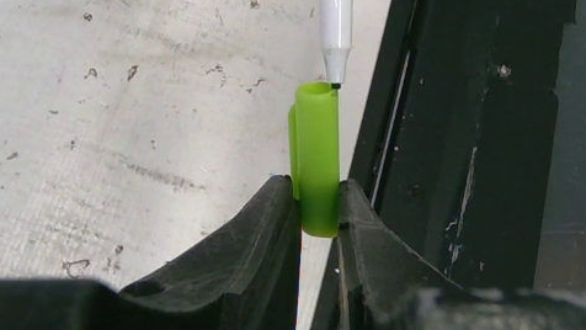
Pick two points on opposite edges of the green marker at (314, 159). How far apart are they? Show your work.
Physical size ≈ 1.3 cm
Edge pixels: (290, 160), (338, 159)
Size in pixels = √((338 - 290)² + (160 - 159)²) = 48 px
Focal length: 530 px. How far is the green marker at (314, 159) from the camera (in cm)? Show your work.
Distance from the camera = focal length × physical size / size in pixels = 530 × 1.3 / 48 = 14.4 cm
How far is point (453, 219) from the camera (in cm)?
38.8
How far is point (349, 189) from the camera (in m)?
0.130
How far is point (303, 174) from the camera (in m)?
0.137
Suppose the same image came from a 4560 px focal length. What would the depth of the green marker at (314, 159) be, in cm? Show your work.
Distance from the camera = focal length × physical size / size in pixels = 4560 × 1.3 / 48 = 123.5 cm
